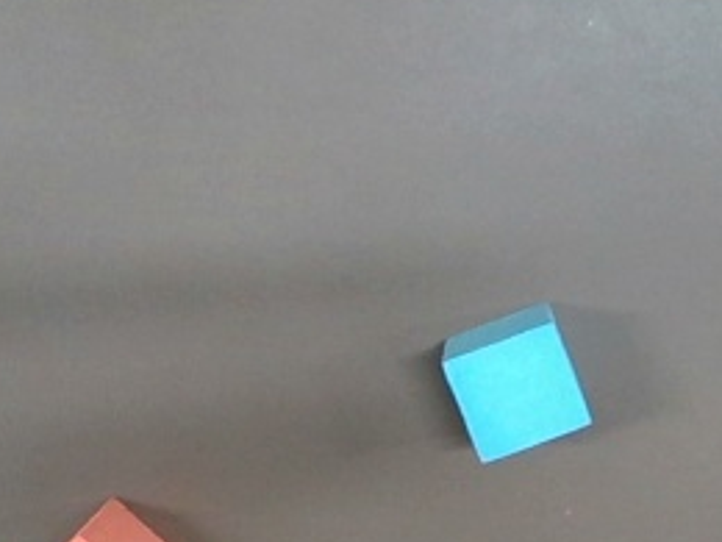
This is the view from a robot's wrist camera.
Looking through the camera, the spot at pixel (173, 307) is about 0.624 m away.
Going straight from the spot at pixel (173, 307) to the spot at pixel (354, 1) covers 0.200 m.
The range from the camera to the spot at pixel (101, 48) is 0.607 m.
The camera is separated from the spot at pixel (545, 535) by 0.618 m.
The spot at pixel (354, 1) appears at a camera distance of 0.587 m.
The 3D distance between the spot at pixel (226, 393) and the spot at pixel (101, 48) comes to 0.205 m.
